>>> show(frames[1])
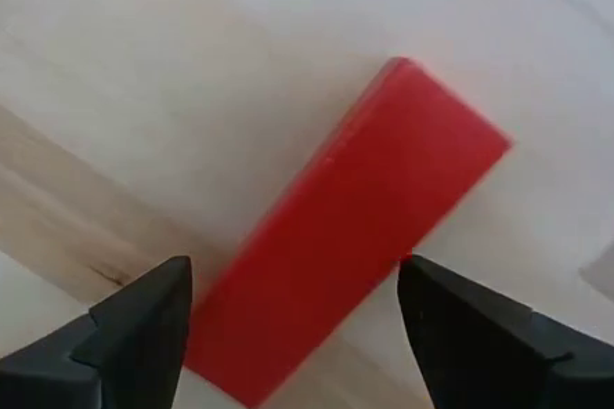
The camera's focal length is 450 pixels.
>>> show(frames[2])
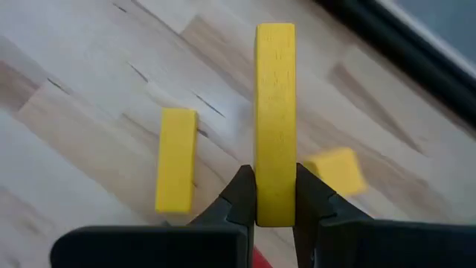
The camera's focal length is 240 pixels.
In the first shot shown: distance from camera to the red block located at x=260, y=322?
11 cm, roughly.
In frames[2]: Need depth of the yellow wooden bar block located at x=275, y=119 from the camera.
The yellow wooden bar block located at x=275, y=119 sits about 9 cm away.
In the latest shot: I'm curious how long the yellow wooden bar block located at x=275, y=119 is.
around 8 cm
